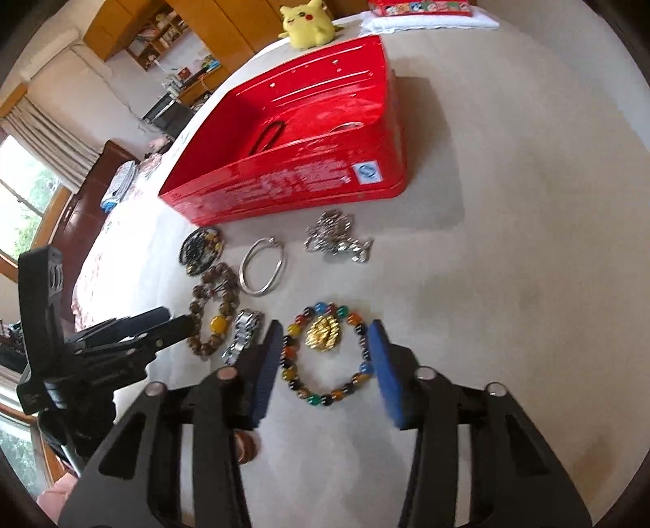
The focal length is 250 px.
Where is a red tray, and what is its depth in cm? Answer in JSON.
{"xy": [337, 138], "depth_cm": 13.6}
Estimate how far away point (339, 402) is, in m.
0.134
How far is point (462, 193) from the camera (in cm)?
15.5
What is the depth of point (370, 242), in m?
0.171
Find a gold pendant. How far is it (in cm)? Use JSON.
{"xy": [323, 332], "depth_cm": 15.3}
